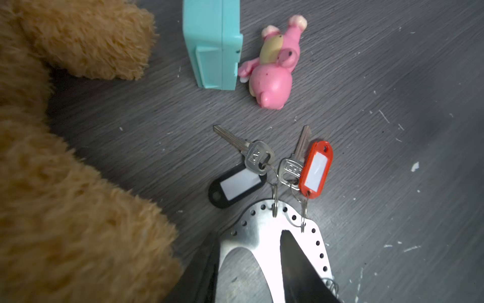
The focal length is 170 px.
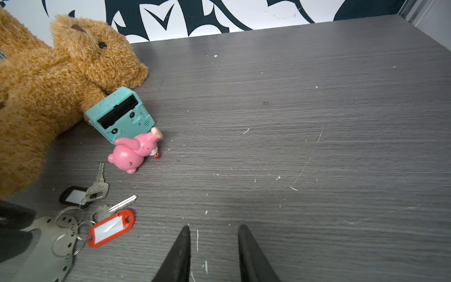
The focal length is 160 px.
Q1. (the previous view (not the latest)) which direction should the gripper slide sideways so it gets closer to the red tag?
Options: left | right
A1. right

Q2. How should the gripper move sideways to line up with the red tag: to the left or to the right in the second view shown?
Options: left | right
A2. left

